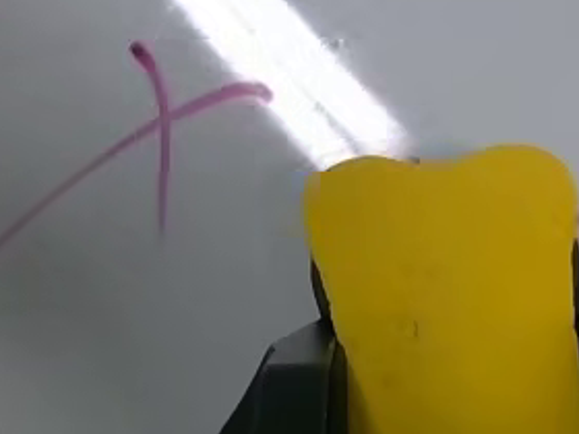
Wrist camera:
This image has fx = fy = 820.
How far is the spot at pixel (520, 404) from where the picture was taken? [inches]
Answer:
Approx. 3.2 inches
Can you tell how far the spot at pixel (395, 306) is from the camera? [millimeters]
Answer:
Approx. 88 millimeters
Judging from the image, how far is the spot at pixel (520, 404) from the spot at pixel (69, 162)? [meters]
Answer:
Approx. 0.083 meters
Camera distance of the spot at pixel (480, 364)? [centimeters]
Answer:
Approx. 8.3 centimeters
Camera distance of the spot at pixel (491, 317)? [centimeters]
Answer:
Approx. 8.6 centimeters
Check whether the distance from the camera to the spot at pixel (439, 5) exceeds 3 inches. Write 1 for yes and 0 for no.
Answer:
1
